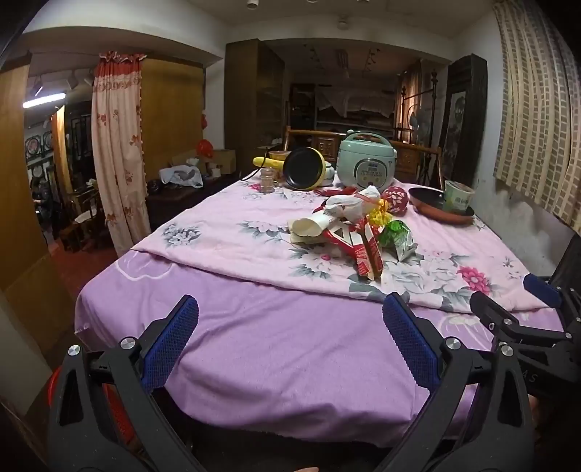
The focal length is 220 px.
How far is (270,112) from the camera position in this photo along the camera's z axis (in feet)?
9.208

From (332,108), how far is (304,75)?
1093 millimetres

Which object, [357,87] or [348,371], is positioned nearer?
[348,371]

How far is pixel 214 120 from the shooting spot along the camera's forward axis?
7.832ft

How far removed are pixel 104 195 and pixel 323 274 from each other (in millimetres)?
1831

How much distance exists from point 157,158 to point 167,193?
1.352 feet

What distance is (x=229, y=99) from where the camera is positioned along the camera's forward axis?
2237mm

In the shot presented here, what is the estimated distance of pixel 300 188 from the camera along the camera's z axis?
2.436 feet

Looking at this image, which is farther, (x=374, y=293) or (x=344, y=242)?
(x=344, y=242)

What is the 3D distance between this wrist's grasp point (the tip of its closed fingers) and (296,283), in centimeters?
20.0

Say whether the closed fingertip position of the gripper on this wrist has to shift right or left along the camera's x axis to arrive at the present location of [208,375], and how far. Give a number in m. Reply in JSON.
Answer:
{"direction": "left", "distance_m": 0.086}

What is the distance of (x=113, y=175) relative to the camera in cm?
131.9

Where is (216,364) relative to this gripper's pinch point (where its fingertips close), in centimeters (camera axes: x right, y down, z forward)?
(-7.9, 10.6, 6.7)

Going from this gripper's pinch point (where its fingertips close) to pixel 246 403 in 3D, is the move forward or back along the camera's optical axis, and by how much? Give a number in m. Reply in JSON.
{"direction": "forward", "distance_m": 0.042}

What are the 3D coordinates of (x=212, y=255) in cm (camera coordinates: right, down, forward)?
(-14.0, 4.0, 37.9)

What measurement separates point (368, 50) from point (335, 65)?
3.763ft

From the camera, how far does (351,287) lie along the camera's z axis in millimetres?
318

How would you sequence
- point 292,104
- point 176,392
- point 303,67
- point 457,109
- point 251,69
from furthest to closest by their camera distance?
point 292,104 → point 303,67 → point 251,69 → point 457,109 → point 176,392

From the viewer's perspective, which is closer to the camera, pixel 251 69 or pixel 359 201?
pixel 359 201

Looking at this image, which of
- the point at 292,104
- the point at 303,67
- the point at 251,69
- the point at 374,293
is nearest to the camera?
the point at 374,293

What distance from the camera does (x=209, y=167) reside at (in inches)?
89.15

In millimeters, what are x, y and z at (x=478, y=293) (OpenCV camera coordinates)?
(143, 47, 122)

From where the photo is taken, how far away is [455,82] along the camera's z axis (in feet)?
4.544

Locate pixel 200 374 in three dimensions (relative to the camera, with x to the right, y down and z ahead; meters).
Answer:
(-0.096, 0.151, 0.188)

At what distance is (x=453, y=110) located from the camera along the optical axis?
1.502 meters

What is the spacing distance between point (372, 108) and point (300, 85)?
180.9cm

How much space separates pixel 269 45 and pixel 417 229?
2910 millimetres
